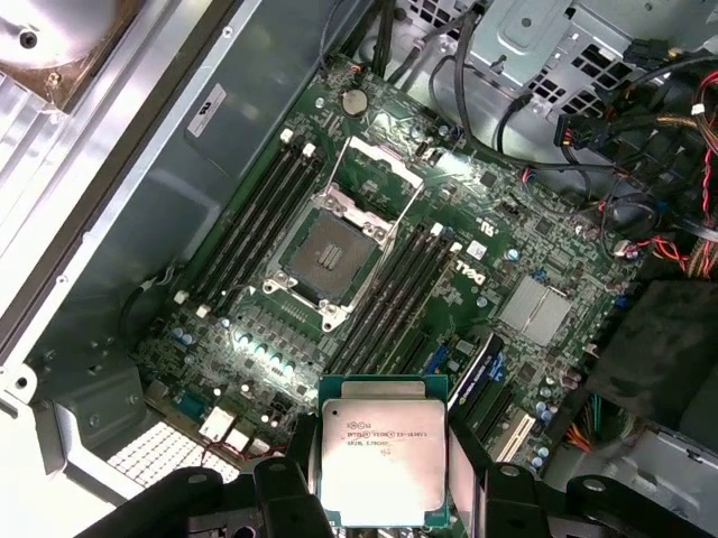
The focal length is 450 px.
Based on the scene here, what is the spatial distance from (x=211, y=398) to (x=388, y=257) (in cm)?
17.8

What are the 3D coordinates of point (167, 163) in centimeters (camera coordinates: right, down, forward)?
(-10.1, -6.1, 23.7)

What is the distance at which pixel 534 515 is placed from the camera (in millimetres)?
87

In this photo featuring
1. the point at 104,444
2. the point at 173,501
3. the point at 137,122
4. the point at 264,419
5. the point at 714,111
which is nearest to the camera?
the point at 173,501

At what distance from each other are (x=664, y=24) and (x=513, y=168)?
4.99 inches

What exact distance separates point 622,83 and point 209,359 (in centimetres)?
35.8

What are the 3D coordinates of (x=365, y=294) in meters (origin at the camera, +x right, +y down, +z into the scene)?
(0.007, 0.013, 0.351)

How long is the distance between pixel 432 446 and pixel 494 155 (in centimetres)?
26.3

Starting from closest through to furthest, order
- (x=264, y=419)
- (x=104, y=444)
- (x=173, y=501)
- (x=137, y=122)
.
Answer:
(x=173, y=501) → (x=137, y=122) → (x=104, y=444) → (x=264, y=419)

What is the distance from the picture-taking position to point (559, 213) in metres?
0.352

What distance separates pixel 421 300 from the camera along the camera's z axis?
35.1cm

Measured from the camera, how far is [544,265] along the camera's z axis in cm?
35.6

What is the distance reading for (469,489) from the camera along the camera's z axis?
115mm

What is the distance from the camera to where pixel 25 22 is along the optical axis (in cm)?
33.0

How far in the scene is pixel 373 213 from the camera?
34.9cm

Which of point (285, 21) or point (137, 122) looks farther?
point (285, 21)

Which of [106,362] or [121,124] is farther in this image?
[121,124]

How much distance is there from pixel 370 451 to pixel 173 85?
7.06 inches

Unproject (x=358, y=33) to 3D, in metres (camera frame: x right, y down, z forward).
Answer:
(0.001, -0.205, 0.370)

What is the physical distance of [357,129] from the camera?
0.355m

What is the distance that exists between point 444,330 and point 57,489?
0.868 feet

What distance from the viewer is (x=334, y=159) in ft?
1.162
